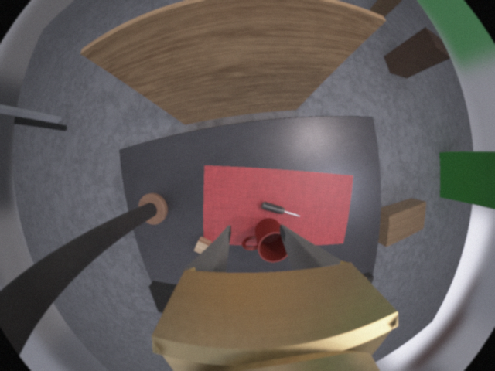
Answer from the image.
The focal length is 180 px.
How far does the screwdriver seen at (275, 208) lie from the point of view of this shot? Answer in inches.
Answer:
17.8 in
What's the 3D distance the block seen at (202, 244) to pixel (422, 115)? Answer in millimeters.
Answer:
2542 mm
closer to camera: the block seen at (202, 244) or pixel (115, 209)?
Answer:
The block seen at (202, 244)
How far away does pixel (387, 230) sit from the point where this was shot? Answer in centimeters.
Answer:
112.8 cm
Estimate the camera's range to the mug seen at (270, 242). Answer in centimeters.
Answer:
47.6 cm
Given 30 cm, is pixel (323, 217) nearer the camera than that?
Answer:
No
